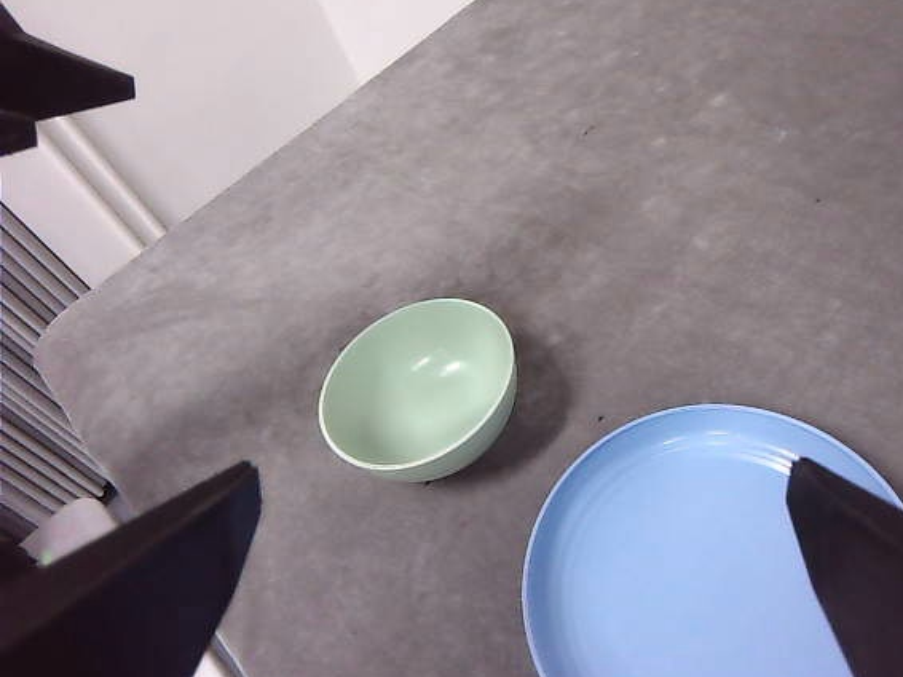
1. Please say distance from gripper finger tip until the blue plate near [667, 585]. (Unit: inches)
11.7
2. Give me the side offset to the bowl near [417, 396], measured from the fingertips. (Unit: inches)
left: 3.1
3. how far till the fingertips are even with the bowl
(Unit: inches)
14.4
